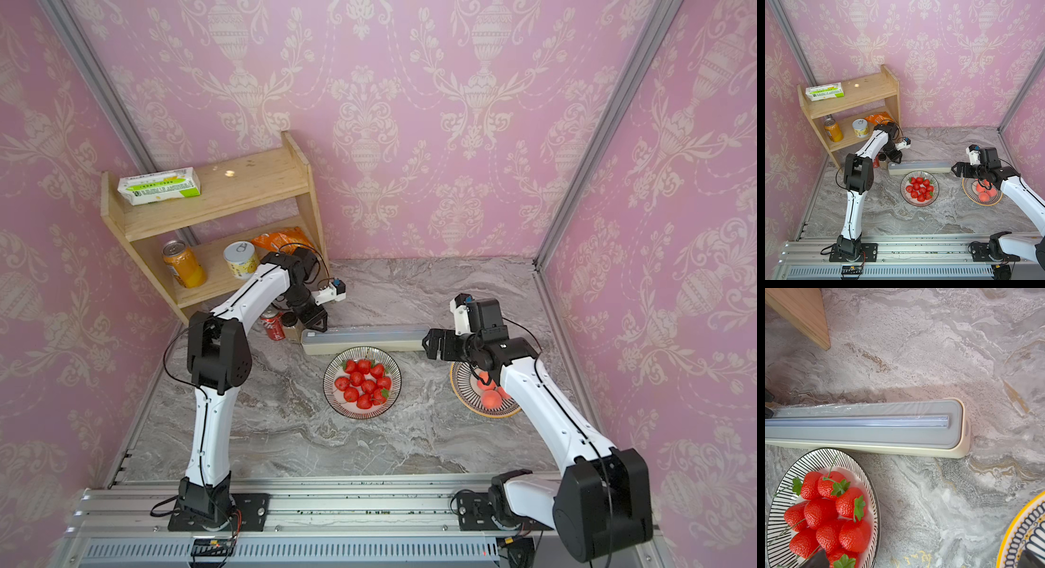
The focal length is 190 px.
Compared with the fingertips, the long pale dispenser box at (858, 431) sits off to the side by 7.7 centimetres left.
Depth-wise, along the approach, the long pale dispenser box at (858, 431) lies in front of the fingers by 16.0 centimetres.
